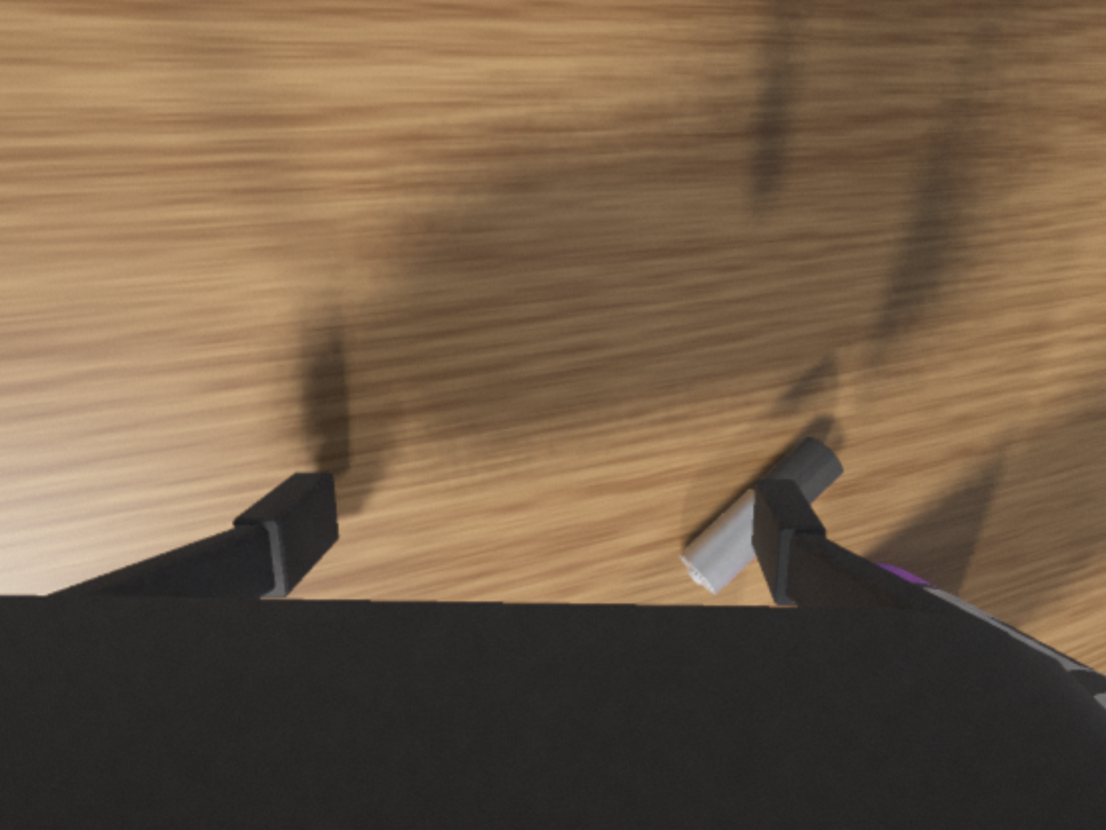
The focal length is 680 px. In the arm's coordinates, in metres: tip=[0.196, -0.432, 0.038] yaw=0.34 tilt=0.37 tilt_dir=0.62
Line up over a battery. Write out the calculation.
Battery: at (734, 524)
Spot straight below the gripper: (522, 480)
Gap right in the picture ≈ 0.056 m
Gap up in the picture ≈ -0.013 m
Picture right, in the arm's axes = (cos(yaw), sin(yaw)) = (cos(0.34), sin(0.34)) = (0.943, 0.333)
Picture up, in the arm's axes = (-sin(yaw), cos(yaw)) = (-0.333, 0.943)
Move = gap right × picture right + gap up × picture up = 0.056 × (0.943, 0.333) + (-0.013) × (-0.333, 0.943) = (0.057, 0.006) m
Goal = tip + move = (0.196, -0.432) + (0.057, 0.006) = (0.253, -0.426) m
Length of the move = √(0.057² + 0.006²) = 0.057 m
Already lined up (within 0.02 m)? 0.057 ≥ 0.02, so no
